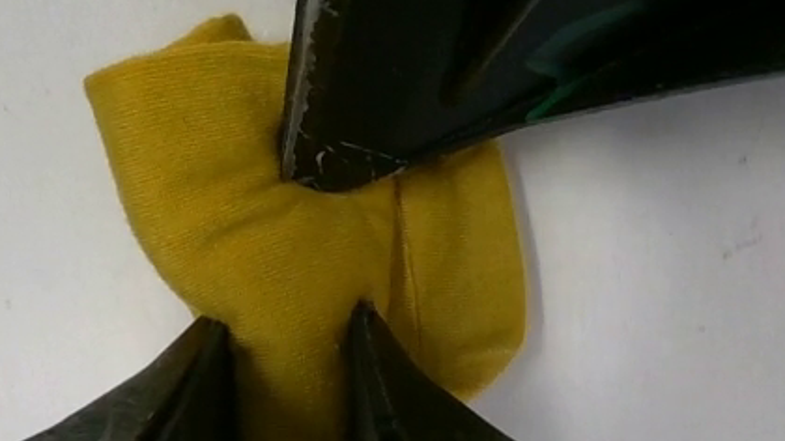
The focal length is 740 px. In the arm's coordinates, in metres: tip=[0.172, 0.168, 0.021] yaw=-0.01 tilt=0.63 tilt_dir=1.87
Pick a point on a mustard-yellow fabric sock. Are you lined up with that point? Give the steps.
Mustard-yellow fabric sock: at (275, 258)
Spot straight below the gripper: (291, 322)
Error right in the image ≈ 0.002 m
Error up in the image ≈ 0.019 m
Image right, in the arm's axes = (cos(yaw), sin(yaw)) = (cos(-0.01), sin(-0.01)) = (1.000, -0.010)
Image up, in the arm's axes = (-sin(yaw), cos(yaw)) = (0.010, 1.000)
Move = error right · image right + error up · image up = 0.002 · (1.000, -0.010) + 0.019 · (0.010, 1.000) = (0.002, 0.019) m
New position = tip + move = (0.172, 0.168) + (0.002, 0.019) = (0.174, 0.187) m
Distance to move = √(0.002² + 0.019²) = 0.019 m
Lined up (within 0.02 m)? 0.019 < 0.02, so yes
